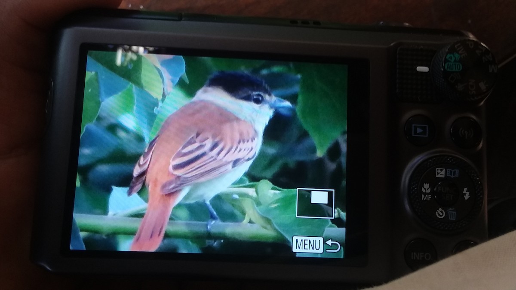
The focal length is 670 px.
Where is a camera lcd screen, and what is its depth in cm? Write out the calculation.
Position in the image: (219, 156)
Edge pixels: (78, 148), (365, 162)
Span in the image = √((365 - 78)² + (162 - 148)²) = 287 px
Real span ≈ 7.2 cm
Depth = focal length × real span / span in the image = 670 × 7.2 / 287 = 16.8 cm
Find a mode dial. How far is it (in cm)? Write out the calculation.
Position in the image: (464, 71)
Edge pixels: (431, 68), (496, 72)
Span in the image = √((496 - 431)² + (72 - 68)²) = 65 px
Real span ≈ 1.6 cm
Depth = focal length × real span / span in the image = 670 × 1.6 / 65 = 16.5 cm
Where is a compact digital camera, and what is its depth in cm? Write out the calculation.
Position in the image: (256, 158)
Edge pixels: (46, 151), (483, 147)
Span in the image = √((483 - 46)² + (151 - 147)²) = 437 px
Real span ≈ 11.0 cm
Depth = focal length × real span / span in the image = 670 × 11.0 / 437 = 16.9 cm
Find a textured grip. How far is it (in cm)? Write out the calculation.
Position in the image: (415, 77)
Edge pixels: (410, 46), (419, 102)
Span in the image = √((419 - 410)² + (102 - 46)²) = 57 px
Real span ≈ 1.4 cm
Depth = focal length × real span / span in the image = 670 × 1.4 / 57 = 16.5 cm
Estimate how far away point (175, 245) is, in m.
0.167
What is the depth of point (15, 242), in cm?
17.3
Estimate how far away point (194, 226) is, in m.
0.167
